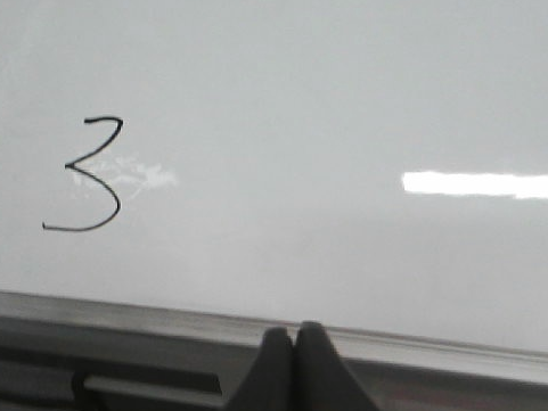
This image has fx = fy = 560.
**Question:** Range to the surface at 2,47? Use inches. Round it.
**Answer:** It's roughly 17 in from the lens.

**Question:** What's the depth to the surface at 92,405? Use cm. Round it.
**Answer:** About 51 cm from the camera.

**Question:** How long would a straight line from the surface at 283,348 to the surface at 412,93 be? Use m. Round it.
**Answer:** Close to 0.25 m.

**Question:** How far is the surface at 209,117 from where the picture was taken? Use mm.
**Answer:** About 367 mm.

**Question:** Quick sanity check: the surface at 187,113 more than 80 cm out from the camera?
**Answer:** no

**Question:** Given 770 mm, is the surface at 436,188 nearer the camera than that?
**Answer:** yes

